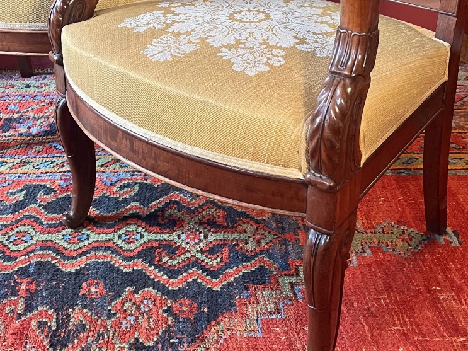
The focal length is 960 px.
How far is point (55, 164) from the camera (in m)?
1.851
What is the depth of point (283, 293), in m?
1.482
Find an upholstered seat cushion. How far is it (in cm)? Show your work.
Location: (240, 74)
Opposite edges: (65, 64), (443, 79)
Size in pixels = √((443 − 65)² + (79 − 64)²) = 378 px
Real size ≈ 51.5 cm
Depth = focal length × real size ÷ size in pixels = 960 × 51.5 ÷ 378 = 130.8 cm
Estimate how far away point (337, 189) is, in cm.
117.6
